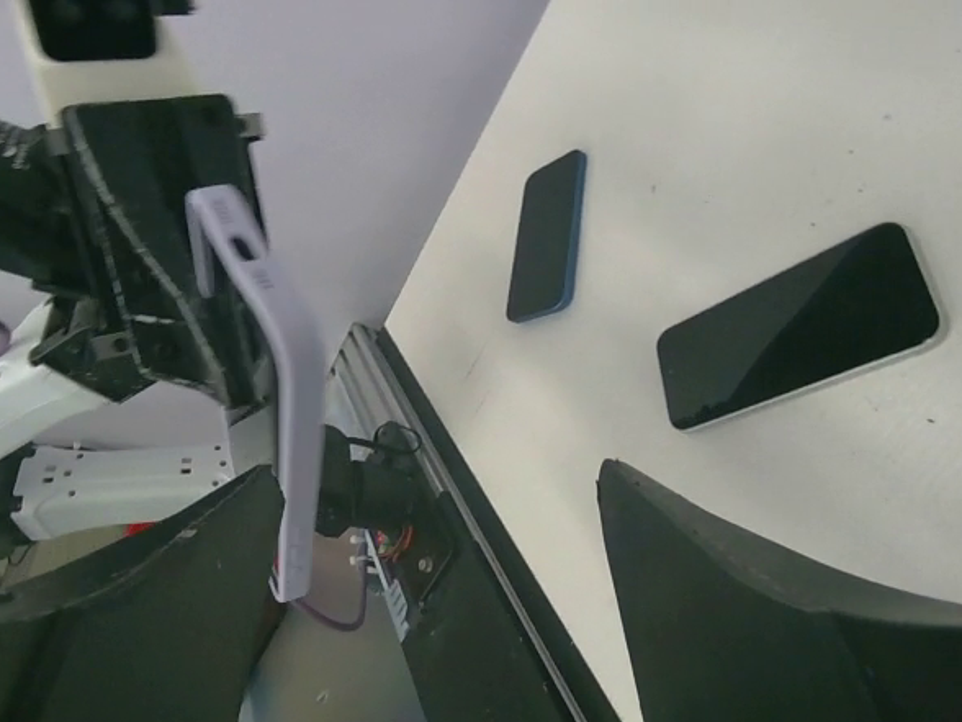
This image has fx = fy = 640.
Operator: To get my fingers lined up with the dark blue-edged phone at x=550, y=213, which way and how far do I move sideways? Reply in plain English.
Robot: Should be 9.0cm right.
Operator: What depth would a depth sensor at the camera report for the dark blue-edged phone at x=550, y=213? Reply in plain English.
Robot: Close to 53.7cm.
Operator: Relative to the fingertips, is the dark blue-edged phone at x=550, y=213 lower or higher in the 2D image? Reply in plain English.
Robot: The dark blue-edged phone at x=550, y=213 is higher in the 2D image.
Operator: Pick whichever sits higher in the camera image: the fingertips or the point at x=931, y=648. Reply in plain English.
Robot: In the camera image, the fingertips appear higher than the point at x=931, y=648.
